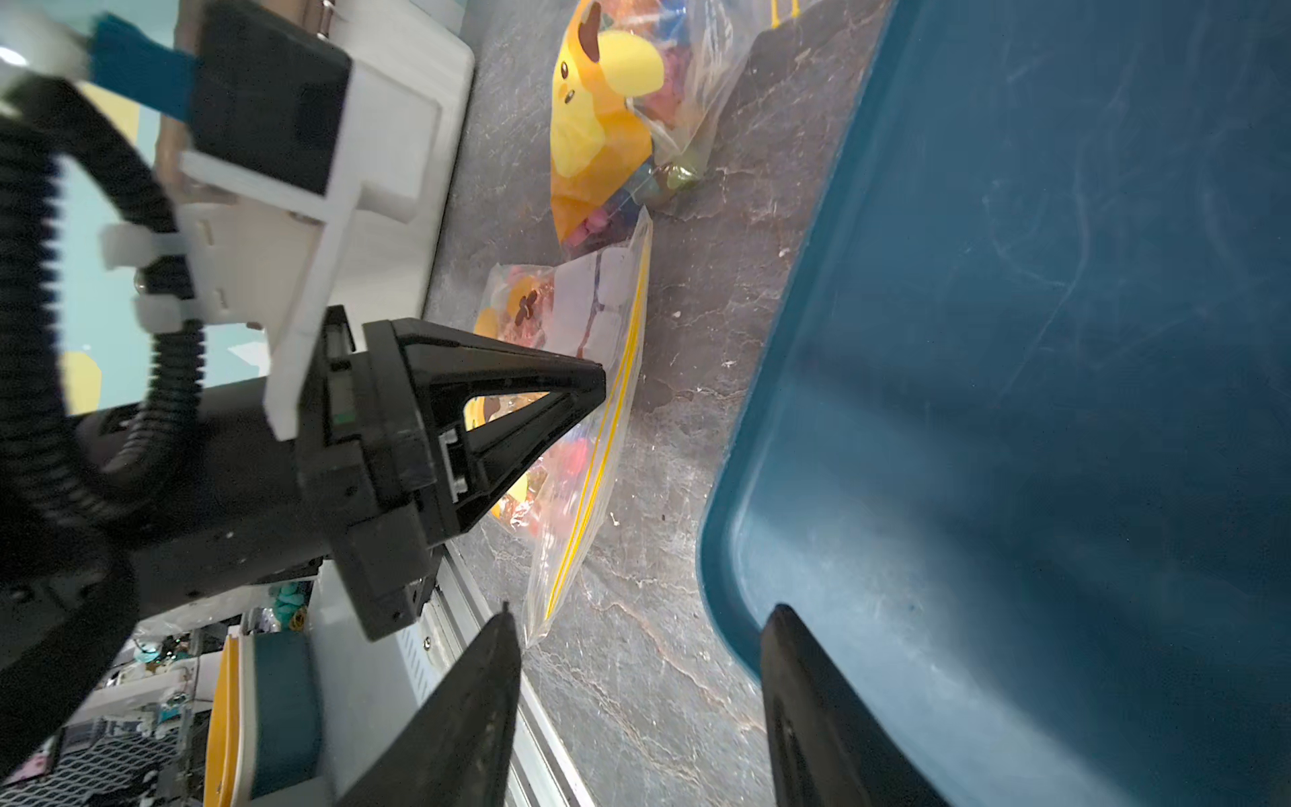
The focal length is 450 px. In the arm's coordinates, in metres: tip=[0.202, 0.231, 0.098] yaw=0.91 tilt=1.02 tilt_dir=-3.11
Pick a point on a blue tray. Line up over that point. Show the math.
Blue tray: pixel (1002, 491)
Going straight down, the gripper lands at: (820, 600)
Offset right in the picture ≈ 0.054 m
Offset up in the picture ≈ 0.032 m
Picture right, in the arm's axes = (cos(yaw), sin(yaw)) = (cos(0.91), sin(0.91)) = (0.614, 0.790)
Picture up, in the arm's axes = (-sin(yaw), cos(yaw)) = (-0.790, 0.614)
Move = offset right × picture right + offset up × picture up = 0.054 × (0.614, 0.790) + 0.032 × (-0.790, 0.614) = (0.008, 0.062) m
Goal = tip + move = (0.202, 0.231) + (0.008, 0.062) = (0.210, 0.293) m
Length of the move = √(0.008² + 0.062²) = 0.063 m
Lined up before the move (within 0.02 m)? 0.063 ≥ 0.02, so no
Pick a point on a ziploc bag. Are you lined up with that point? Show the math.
Ziploc bag: pixel (571, 309)
Going straight down, the gripper lands at: (820, 600)
Offset right in the picture ≈ -0.122 m
Offset up in the picture ≈ 0.131 m
Picture right, in the arm's axes = (cos(yaw), sin(yaw)) = (cos(0.91), sin(0.91)) = (0.614, 0.790)
Picture up, in the arm's axes = (-sin(yaw), cos(yaw)) = (-0.790, 0.614)
Move = offset right × picture right + offset up × picture up = -0.122 × (0.614, 0.790) + 0.131 × (-0.790, 0.614) = (-0.178, -0.016) m
Goal = tip + move = (0.202, 0.231) + (-0.178, -0.016) = (0.024, 0.215) m
Length of the move = √((-0.178)² + (-0.016)²) = 0.179 m
Lined up (within 0.02 m)? 0.179 ≥ 0.02, so no
